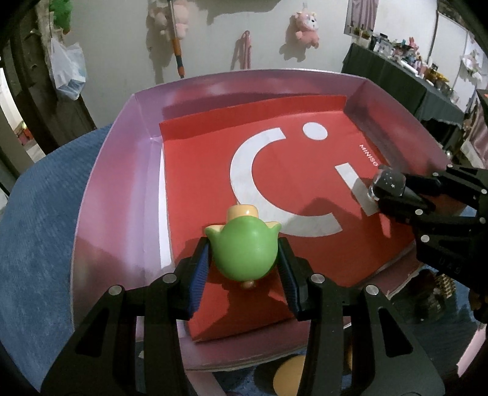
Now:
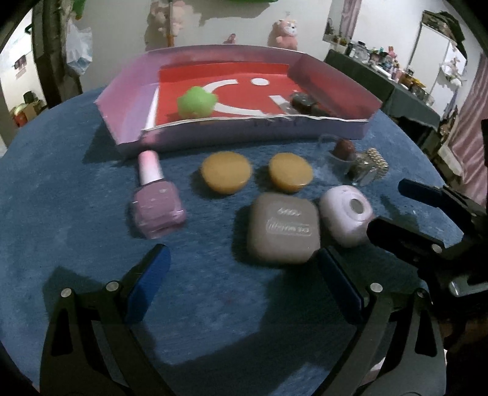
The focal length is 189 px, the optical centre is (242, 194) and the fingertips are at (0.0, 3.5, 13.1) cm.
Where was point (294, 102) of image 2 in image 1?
[378, 189]
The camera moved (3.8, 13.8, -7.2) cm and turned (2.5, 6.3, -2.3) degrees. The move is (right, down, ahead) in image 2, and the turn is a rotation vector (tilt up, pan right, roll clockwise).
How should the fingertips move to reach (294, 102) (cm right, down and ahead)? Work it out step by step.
Same point in image 1: (378, 189)
Lens distortion: too large to triangulate
Depth ~ 23.1 cm
Right of the camera ~ 7.1 cm
Down from the camera ~ -12.7 cm
Offset = (right, down, depth) - fingertips = (7.1, -12.7, 23.1) - (0.0, 3.5, 13.1) = (7.1, -16.2, 10.0) cm
Between the fingers? no
